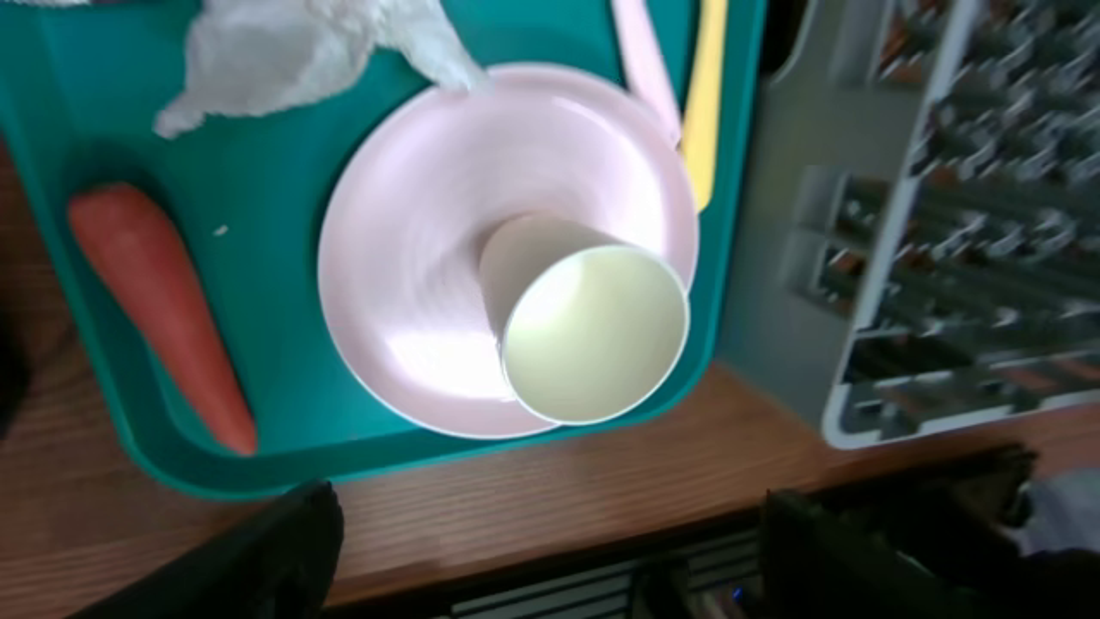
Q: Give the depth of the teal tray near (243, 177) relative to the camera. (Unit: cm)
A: ~23cm
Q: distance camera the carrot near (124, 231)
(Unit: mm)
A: ~201mm
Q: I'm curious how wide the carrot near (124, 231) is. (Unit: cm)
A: ~3cm
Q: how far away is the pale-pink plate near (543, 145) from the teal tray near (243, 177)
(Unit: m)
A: ~0.13m
